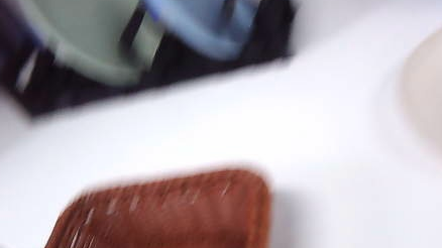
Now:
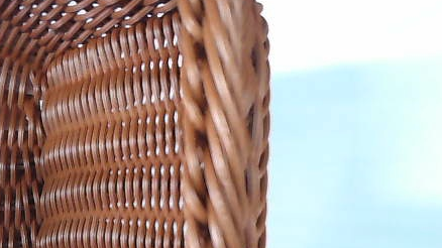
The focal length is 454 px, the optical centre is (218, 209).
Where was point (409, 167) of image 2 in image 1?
[324, 221]
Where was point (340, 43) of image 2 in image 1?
[262, 143]
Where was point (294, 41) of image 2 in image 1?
[227, 146]
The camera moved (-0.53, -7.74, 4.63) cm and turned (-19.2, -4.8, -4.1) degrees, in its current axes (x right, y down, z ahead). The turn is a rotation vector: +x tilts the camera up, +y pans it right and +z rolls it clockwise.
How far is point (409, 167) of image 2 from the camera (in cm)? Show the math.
Same point in image 1: (324, 221)
Lens distortion: small
Without the rotation = (324, 221) rotated by (19.2, 4.8, 4.1) degrees = (376, 72)
Disparity in y = 72 - 167 = -95 px
Pixels from centre = 72 - 209 = -137 px
Depth = (focal length · move down - pixels from centre · move ahead) / disparity = (454 · (-7.74) - (-137) · 4.63) / (-95) = (-3513.96 - (-634.31)) / (-95) = -2879.65 / (-95) = 30.3 cm
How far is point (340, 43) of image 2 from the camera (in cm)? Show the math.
Same point in image 1: (262, 143)
Lens distortion: small
Without the rotation = (262, 143) rotated by (19.2, 4.8, 4.1) degrees = (320, -24)
Disparity in y = -24 - 43 = -67 px
Pixels from centre = -24 - 209 = -233 px
Depth = (focal length · move down - pixels from centre · move ahead) / disparity = (454 · (-7.74) - (-233) · 4.63) / (-67) = (-3513.96 - (-1078.79)) / (-67) = -2435.17 / (-67) = 36.3 cm
